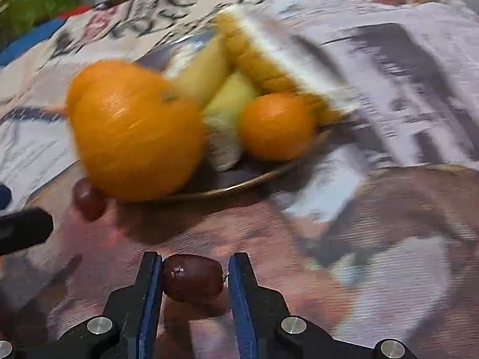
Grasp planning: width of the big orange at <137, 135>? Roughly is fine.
Around 6 centimeters.
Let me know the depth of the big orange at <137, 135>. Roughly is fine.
Around 13 centimeters.
